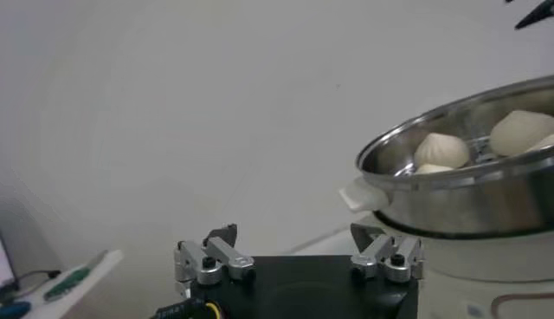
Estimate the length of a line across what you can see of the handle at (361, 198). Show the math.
Actual size ≈ 4.3 cm
Endpoints: (348, 207), (378, 188)
Size in the image = √((378 - 348)² + (207 - 188)²) = 36 px
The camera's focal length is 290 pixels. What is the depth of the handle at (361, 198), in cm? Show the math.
Distance = focal length · actual size / size in the image = 290 · 4.3 / 36 = 34.6 cm
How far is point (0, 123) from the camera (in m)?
0.629
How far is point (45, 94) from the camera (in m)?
0.622
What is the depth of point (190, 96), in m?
0.635
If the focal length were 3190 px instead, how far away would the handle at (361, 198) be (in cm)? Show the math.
Distance = focal length · actual size / size in the image = 3190 · 4.3 / 36 = 381.0 cm
